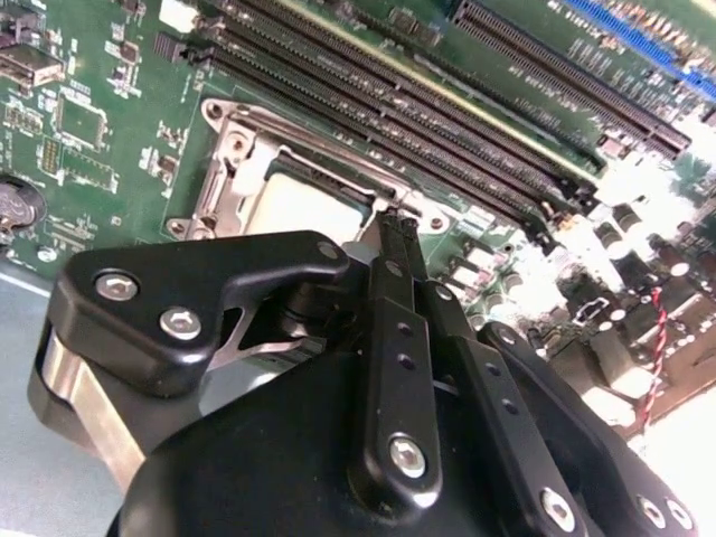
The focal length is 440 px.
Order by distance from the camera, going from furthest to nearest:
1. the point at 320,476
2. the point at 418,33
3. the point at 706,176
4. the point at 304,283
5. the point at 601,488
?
the point at 706,176
the point at 418,33
the point at 304,283
the point at 601,488
the point at 320,476

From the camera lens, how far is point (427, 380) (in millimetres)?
81

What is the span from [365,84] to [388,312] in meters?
0.09

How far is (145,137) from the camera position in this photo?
0.17 metres

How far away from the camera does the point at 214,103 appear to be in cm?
15.7

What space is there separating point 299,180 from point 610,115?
0.11 metres

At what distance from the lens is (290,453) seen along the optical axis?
0.06 meters

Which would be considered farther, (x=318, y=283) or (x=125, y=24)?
(x=125, y=24)

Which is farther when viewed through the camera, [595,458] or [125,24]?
[125,24]

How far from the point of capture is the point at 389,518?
0.06 meters

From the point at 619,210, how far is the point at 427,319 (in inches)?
4.14

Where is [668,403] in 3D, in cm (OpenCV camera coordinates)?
(12.8, 5.6, 17.9)

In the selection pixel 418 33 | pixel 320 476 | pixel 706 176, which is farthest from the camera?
pixel 706 176

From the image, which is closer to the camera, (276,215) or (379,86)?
(379,86)

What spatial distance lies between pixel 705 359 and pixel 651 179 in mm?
76

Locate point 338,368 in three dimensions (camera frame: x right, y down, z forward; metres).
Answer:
(-0.003, 0.019, 0.083)

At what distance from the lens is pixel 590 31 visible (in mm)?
136

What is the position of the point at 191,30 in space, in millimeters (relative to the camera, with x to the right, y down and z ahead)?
(-50, -72, 133)

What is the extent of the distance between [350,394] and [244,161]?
0.11 m

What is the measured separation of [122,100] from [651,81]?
0.18 m

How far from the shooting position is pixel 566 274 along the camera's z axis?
0.615ft

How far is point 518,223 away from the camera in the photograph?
0.557 feet

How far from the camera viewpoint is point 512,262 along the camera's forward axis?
18.6 centimetres
